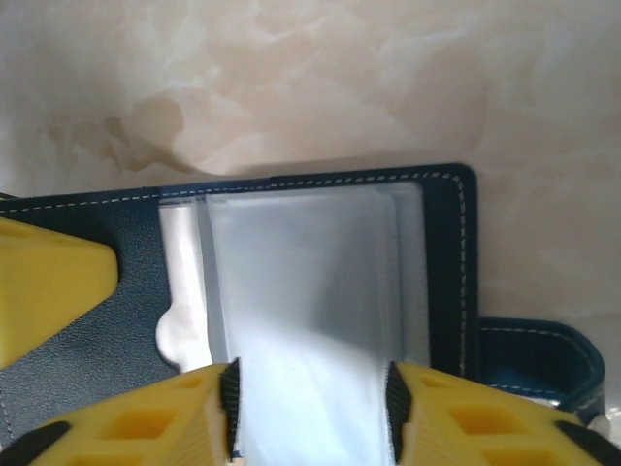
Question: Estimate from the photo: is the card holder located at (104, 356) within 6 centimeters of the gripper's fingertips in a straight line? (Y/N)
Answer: N

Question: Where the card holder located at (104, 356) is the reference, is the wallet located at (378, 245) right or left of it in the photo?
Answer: Right

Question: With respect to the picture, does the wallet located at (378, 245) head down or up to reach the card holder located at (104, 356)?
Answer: Down

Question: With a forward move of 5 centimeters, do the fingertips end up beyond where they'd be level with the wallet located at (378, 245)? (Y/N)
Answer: Y

